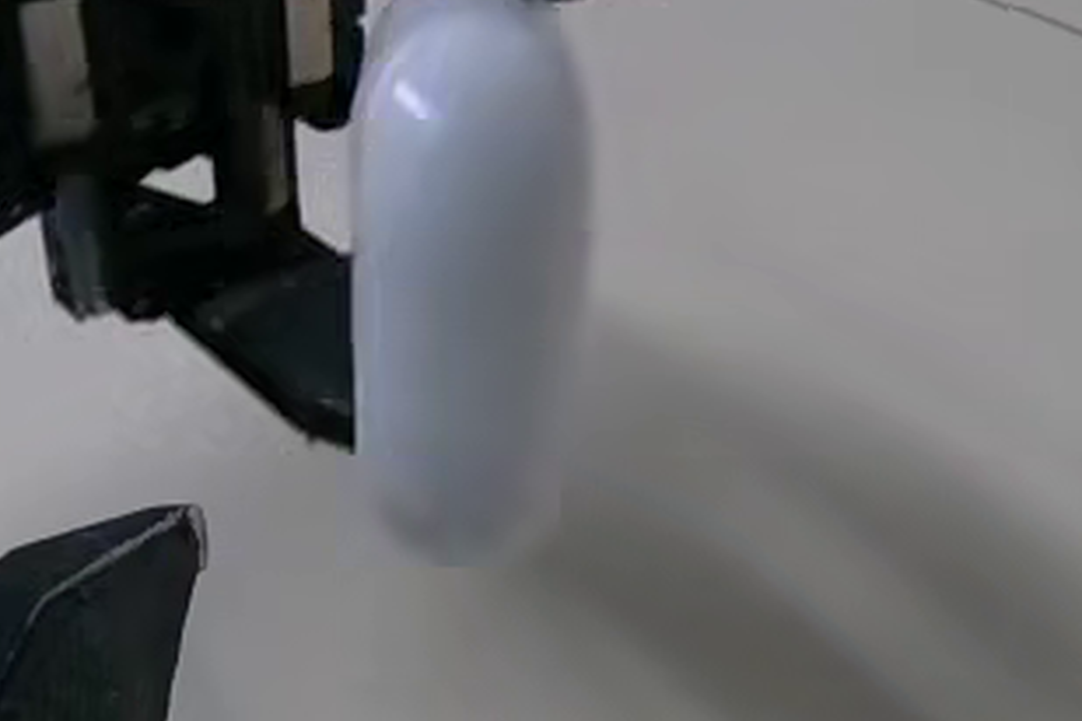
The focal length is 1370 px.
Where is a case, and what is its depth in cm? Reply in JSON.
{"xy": [463, 260], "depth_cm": 11.7}
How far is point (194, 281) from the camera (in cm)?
20.9
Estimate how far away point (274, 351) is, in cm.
19.2
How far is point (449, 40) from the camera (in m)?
0.12
